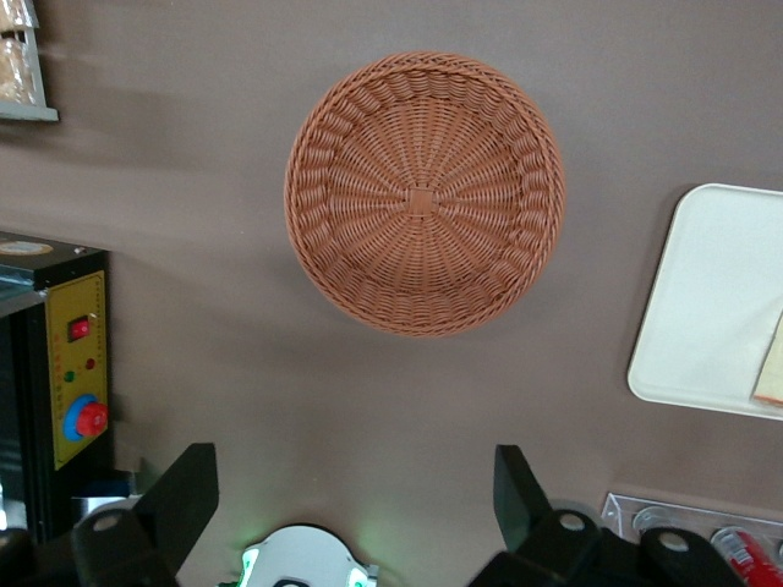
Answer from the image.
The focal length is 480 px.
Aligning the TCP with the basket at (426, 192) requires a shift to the right.
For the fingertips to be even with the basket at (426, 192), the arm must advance 39.7 centimeters.
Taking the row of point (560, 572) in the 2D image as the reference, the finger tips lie above it.
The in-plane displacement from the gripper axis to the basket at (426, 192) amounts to 5.0 centimeters to the right and 11.0 centimeters up.
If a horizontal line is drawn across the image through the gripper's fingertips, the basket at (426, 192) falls above it.
